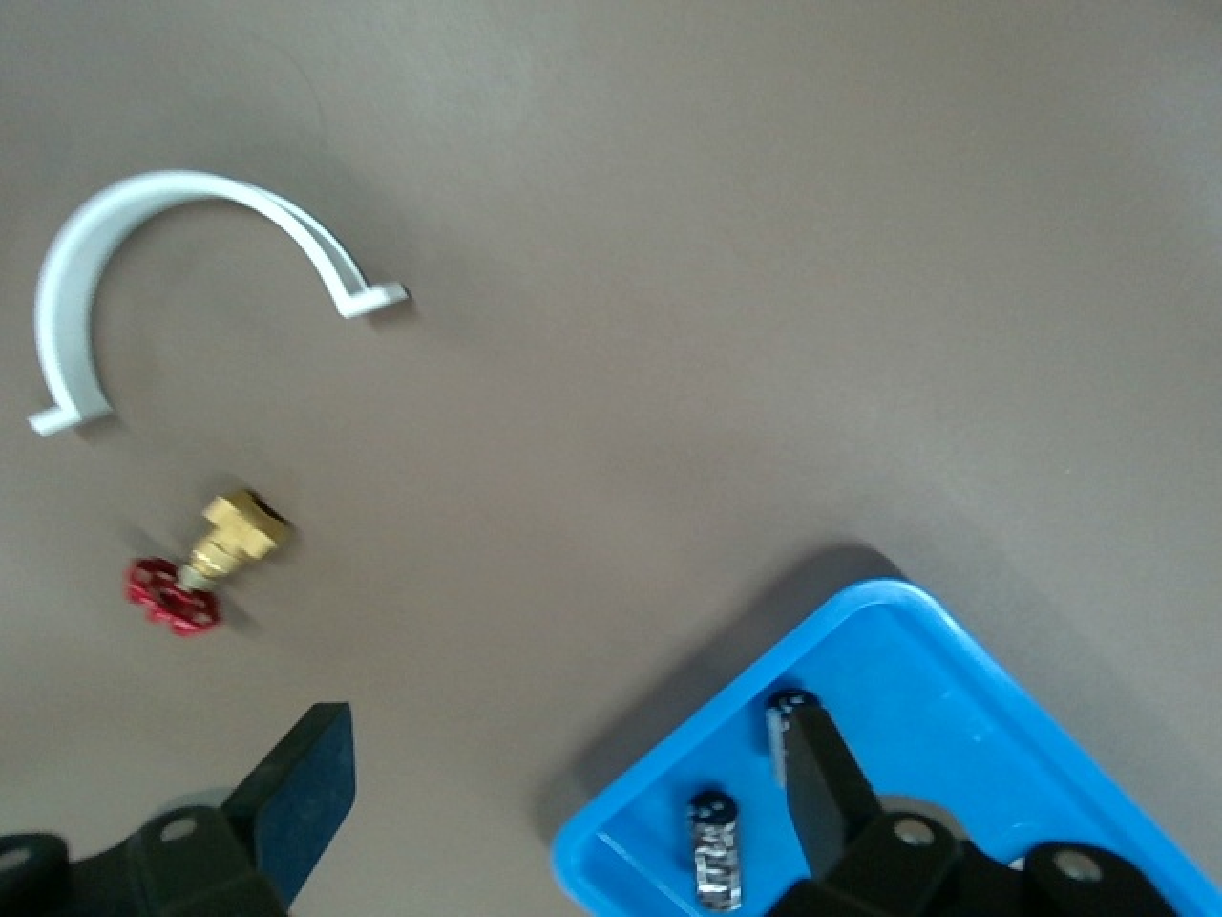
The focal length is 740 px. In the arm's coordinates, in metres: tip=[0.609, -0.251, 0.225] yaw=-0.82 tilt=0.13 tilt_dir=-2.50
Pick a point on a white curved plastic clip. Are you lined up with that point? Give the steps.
White curved plastic clip: at (107, 218)
Where the gripper would land: (603, 490)
Gap right in the image ~ -0.233 m
Gap up in the image ~ 0.142 m
Image right, in the arm's axes = (cos(yaw), sin(yaw)) = (cos(-0.82), sin(-0.82)) = (0.682, -0.731)
Image up, in the arm's axes = (-sin(yaw), cos(yaw)) = (0.731, 0.682)
Move = gap right * image right + gap up * image up = -0.233 * (0.682, -0.731) + 0.142 * (0.731, 0.682) = (-0.055, 0.267) m
Target = tip + move = (0.609, -0.251) + (-0.055, 0.267) = (0.554, 0.016) m
Distance to move = sqrt((-0.055)**2 + 0.267**2) = 0.273 m
Lined up (within 0.02 m)? 0.273 >= 0.02, so no
